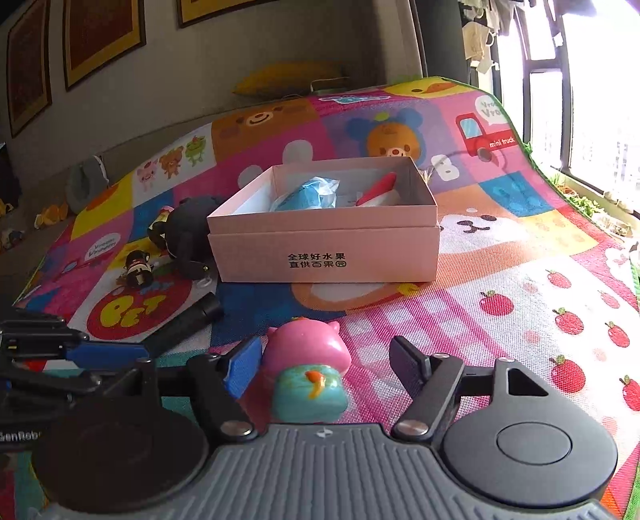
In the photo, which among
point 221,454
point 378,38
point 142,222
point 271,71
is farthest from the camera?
point 271,71

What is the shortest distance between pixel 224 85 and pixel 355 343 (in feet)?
4.43

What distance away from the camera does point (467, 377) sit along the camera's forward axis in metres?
0.08

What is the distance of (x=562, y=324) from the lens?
17.4 centimetres

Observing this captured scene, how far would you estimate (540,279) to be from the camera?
223mm

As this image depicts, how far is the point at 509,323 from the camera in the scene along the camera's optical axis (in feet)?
0.61

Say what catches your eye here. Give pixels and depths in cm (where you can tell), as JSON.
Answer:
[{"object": "window", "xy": [591, 92]}, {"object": "yellow cushion", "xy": [288, 76], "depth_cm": 90.5}]

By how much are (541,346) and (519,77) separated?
3.37 m

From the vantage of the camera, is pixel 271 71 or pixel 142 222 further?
pixel 271 71

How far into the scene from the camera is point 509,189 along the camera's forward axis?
0.40 metres

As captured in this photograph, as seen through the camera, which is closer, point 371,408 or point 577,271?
point 371,408

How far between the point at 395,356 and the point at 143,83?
1.67 metres

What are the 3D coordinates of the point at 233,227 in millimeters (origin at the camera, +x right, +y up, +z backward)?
(-78, 35, -247)

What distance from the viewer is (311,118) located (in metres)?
0.46

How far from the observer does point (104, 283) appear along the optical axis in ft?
1.03

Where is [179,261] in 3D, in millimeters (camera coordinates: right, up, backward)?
(-147, 7, -277)

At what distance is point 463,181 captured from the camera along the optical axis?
0.42 meters

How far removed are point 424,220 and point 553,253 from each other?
0.620ft
